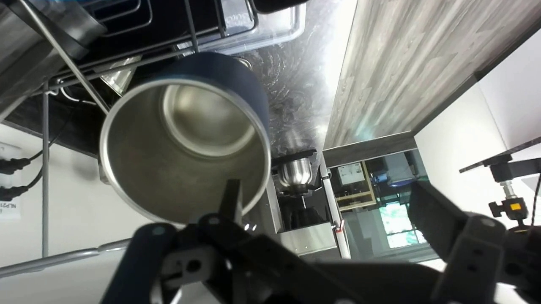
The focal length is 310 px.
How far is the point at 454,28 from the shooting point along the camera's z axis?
8.049 ft

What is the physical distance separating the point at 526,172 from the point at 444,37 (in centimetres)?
250.9

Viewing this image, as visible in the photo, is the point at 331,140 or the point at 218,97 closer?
the point at 218,97

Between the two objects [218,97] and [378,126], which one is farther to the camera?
[378,126]

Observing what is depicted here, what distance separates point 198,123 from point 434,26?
2.672 meters

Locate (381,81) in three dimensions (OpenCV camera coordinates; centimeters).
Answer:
(112.8, -73.6, 316.6)

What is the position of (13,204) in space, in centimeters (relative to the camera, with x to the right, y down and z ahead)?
(-39.6, 8.0, 48.0)

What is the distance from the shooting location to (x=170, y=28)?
0.314m

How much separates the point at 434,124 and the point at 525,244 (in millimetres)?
4920

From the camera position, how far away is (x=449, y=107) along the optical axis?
4.033m

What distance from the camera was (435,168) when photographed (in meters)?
4.509

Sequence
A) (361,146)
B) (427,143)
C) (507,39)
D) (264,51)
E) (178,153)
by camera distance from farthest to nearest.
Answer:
(361,146) > (427,143) > (507,39) > (264,51) > (178,153)

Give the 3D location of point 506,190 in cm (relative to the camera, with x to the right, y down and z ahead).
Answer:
(36.0, 5.6, 47.3)

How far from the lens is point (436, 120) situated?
4.365 meters

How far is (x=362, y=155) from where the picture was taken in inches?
216.32

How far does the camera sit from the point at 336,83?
0.848 meters

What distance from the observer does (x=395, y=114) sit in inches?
169.76

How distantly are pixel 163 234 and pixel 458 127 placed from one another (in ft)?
14.564

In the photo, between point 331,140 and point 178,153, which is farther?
point 331,140

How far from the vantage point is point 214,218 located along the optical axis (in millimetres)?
115

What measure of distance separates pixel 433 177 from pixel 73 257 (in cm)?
509.8

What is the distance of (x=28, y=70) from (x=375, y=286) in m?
0.304

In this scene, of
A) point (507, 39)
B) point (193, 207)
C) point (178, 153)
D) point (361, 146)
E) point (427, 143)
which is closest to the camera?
point (193, 207)
